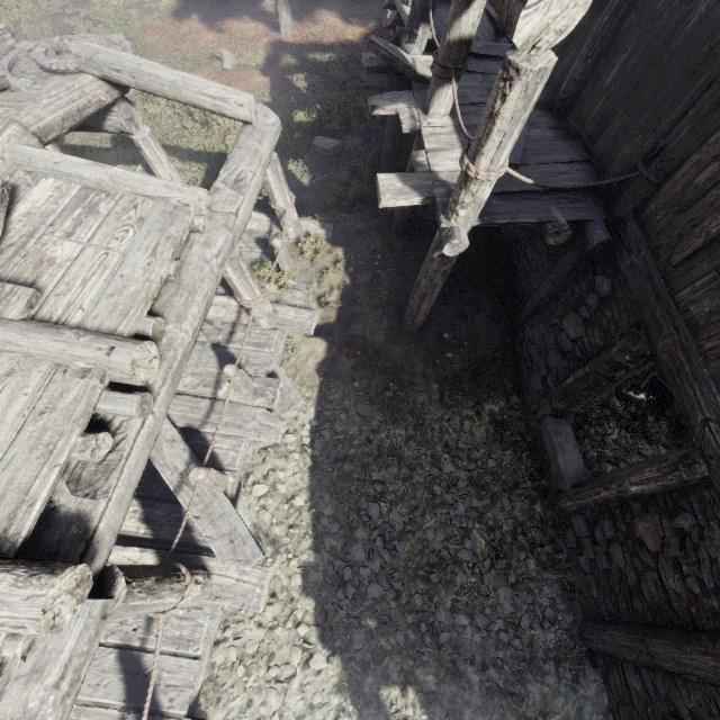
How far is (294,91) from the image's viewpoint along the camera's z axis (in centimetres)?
1145

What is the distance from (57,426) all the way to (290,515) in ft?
13.8

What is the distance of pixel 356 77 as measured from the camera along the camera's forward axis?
11992 mm

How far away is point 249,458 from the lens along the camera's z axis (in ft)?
19.6

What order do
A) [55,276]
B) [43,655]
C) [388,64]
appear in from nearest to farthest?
[43,655] → [55,276] → [388,64]

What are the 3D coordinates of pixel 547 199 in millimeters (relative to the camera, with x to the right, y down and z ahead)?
(2553, -2185, 4906)

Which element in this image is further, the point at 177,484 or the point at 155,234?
the point at 177,484

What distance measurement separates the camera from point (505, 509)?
6.54 meters

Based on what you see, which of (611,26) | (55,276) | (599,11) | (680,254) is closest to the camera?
(55,276)

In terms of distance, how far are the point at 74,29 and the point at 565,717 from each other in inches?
952

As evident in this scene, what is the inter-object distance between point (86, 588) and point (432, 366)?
5.96 metres

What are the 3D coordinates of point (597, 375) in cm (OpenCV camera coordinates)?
(328, 21, 496)

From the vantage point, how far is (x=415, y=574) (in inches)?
239

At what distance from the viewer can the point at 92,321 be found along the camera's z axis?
11.1 feet

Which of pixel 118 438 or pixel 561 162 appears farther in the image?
pixel 561 162

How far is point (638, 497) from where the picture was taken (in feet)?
14.4

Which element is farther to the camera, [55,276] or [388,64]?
[388,64]

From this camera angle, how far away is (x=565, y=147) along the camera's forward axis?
17.4 ft

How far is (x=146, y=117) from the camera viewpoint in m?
10.5

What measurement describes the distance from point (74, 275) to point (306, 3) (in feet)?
59.7

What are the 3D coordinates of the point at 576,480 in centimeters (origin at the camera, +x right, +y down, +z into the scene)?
(341, 191, 567)

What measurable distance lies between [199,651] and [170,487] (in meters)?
1.99

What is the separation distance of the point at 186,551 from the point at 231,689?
260 centimetres
